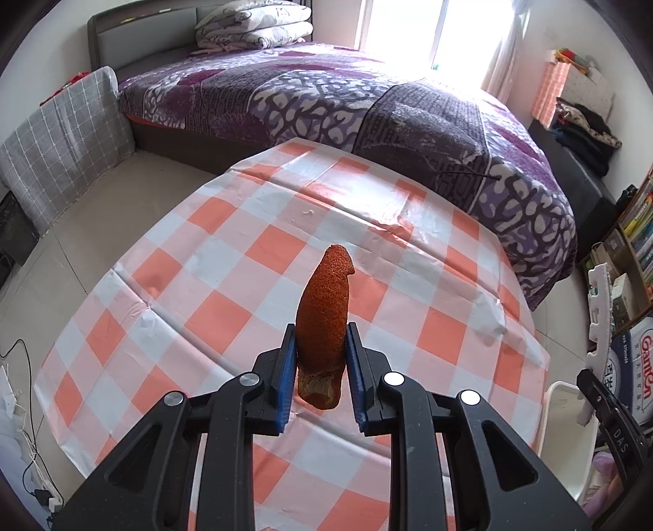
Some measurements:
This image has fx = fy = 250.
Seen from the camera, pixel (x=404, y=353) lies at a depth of 247 millimetres.
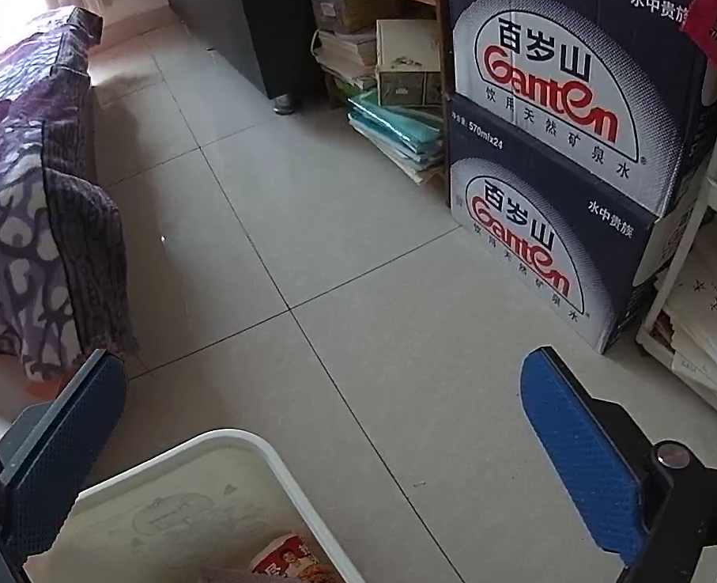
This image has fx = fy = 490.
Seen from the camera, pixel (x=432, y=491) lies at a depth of 537 millimetres.
